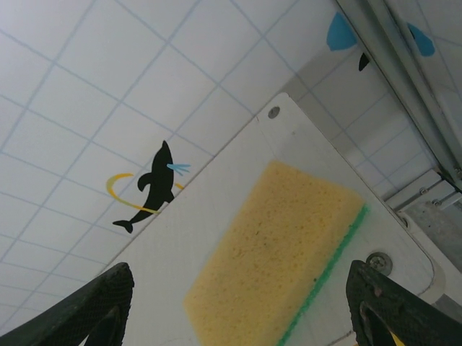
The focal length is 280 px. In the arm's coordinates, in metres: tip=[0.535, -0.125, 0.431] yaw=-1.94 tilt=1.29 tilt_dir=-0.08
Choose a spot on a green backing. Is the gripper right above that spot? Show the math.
Green backing: at (362, 215)
Going straight down, the gripper lands at: (340, 315)
Offset right in the picture ≈ 0.024 m
Offset up in the picture ≈ 0.044 m
Picture right, in the arm's axes = (cos(yaw), sin(yaw)) = (cos(-1.94), sin(-1.94)) = (-0.361, -0.933)
Picture up, in the arm's axes = (-sin(yaw), cos(yaw)) = (0.933, -0.361)
Move = offset right × picture right + offset up × picture up = 0.024 × (-0.361, -0.933) + 0.044 × (0.933, -0.361) = (0.032, -0.038) m
Target = tip + move = (0.535, -0.125) + (0.032, -0.038) = (0.567, -0.163) m
Length of the move = √(0.032² + (-0.038)²) = 0.050 m
Lined up (within 0.02 m)? 0.050 ≥ 0.02, so no
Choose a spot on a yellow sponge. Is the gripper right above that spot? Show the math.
Yellow sponge: at (244, 299)
Going straight down, the gripper lands at: (340, 315)
Offset right in the picture ≈ -0.043 m
Offset up in the picture ≈ 0.012 m
Picture right, in the arm's axes = (cos(yaw), sin(yaw)) = (cos(-1.94), sin(-1.94)) = (-0.361, -0.933)
Picture up, in the arm's axes = (-sin(yaw), cos(yaw)) = (0.933, -0.361)
Move = offset right × picture right + offset up × picture up = -0.043 × (-0.361, -0.933) + 0.012 × (0.933, -0.361) = (0.027, 0.036) m
Target = tip + move = (0.535, -0.125) + (0.027, 0.036) = (0.562, -0.089) m
Length of the move = √(0.027² + 0.036²) = 0.045 m
Lined up (within 0.02 m)? 0.045 ≥ 0.02, so no
